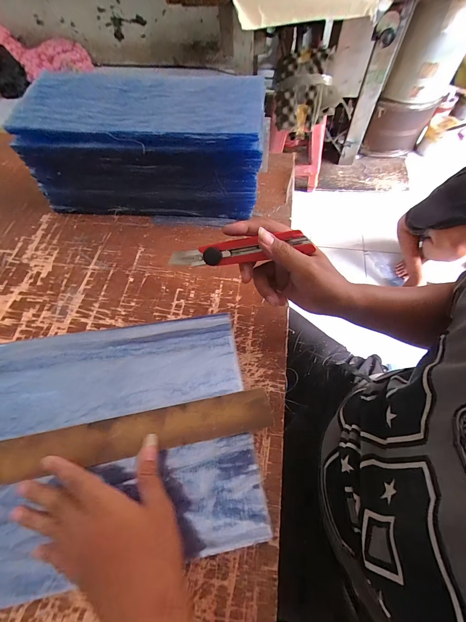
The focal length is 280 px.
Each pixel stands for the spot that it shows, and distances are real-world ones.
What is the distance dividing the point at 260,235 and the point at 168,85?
351 mm

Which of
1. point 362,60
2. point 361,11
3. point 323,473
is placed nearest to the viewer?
point 323,473

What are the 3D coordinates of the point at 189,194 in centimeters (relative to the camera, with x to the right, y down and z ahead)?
(-7.4, -19.8, 47.1)

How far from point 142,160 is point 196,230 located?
13.7 cm

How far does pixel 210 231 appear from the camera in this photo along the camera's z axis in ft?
1.653

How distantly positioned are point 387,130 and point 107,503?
2.295 meters

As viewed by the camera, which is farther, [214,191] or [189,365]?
[214,191]

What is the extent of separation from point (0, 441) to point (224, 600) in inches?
12.00

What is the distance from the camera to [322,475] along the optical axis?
401 millimetres

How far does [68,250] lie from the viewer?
1.600 ft

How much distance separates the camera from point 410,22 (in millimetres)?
1203

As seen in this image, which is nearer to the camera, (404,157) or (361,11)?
(361,11)

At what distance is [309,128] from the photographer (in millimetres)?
1366

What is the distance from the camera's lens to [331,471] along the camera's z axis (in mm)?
387

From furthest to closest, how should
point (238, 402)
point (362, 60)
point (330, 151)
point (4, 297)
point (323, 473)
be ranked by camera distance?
point (330, 151)
point (362, 60)
point (4, 297)
point (323, 473)
point (238, 402)

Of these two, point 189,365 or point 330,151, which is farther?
point 330,151

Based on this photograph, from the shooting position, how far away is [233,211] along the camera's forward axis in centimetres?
49.9

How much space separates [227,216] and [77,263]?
10.75 inches

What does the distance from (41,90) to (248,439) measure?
2.043 feet

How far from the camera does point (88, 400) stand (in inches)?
13.82

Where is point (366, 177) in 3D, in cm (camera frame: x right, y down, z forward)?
(90.1, -89.6, 186.8)

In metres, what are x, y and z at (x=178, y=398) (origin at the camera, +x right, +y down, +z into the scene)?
(-0.070, 0.112, 0.354)

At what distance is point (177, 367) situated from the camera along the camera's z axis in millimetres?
375
